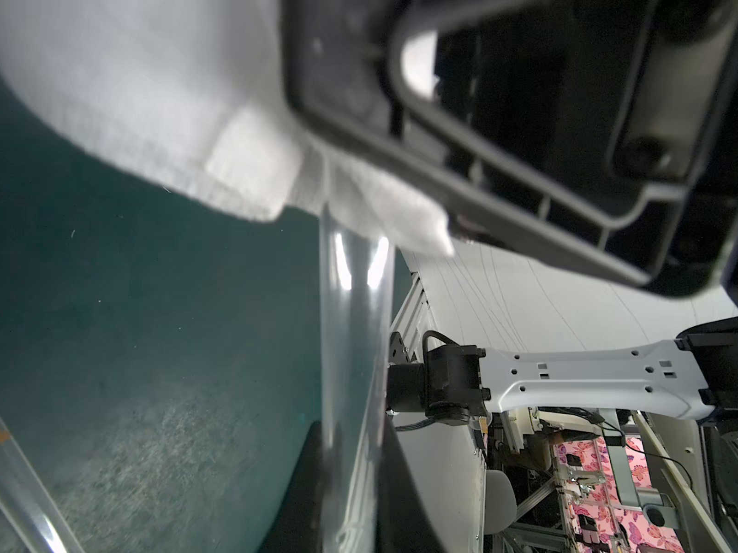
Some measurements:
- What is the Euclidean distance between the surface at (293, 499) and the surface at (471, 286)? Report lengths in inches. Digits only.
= 26.2
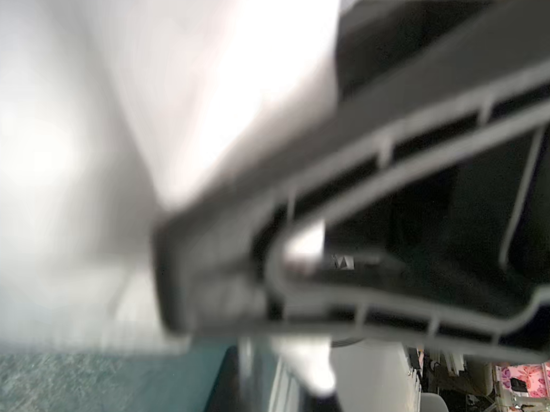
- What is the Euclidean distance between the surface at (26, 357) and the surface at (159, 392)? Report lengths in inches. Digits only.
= 3.9
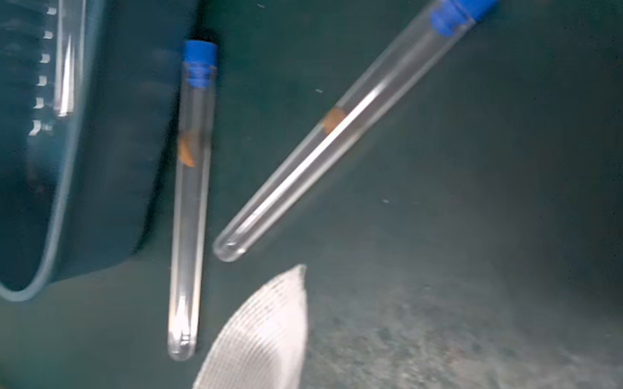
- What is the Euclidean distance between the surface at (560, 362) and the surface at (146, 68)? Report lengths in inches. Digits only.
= 8.1
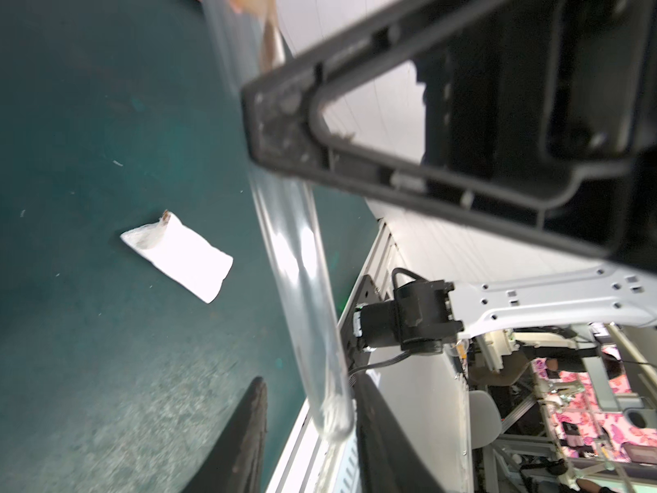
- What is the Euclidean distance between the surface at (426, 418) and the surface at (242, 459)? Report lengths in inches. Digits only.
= 23.8
